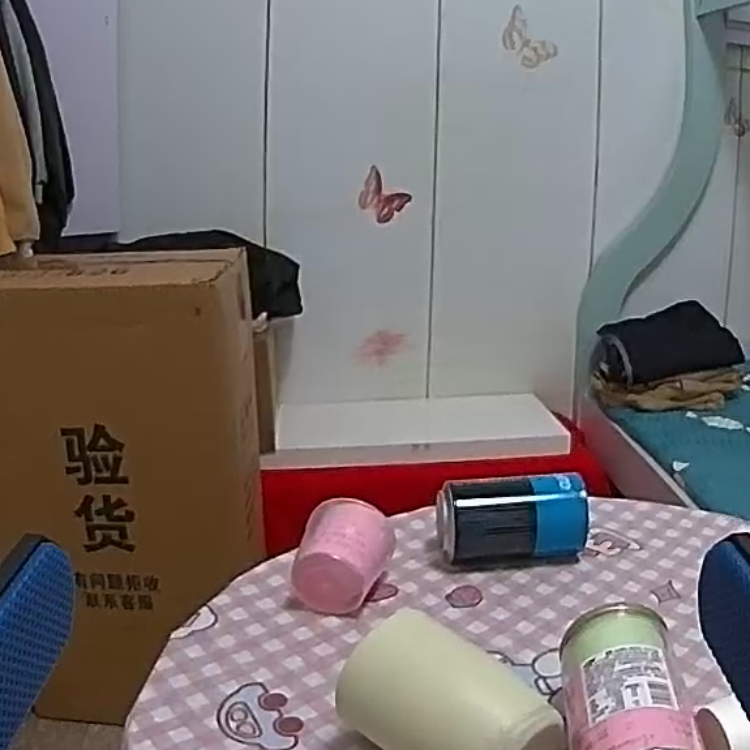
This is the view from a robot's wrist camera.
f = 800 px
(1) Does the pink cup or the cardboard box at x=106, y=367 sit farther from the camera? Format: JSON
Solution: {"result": "cardboard box"}
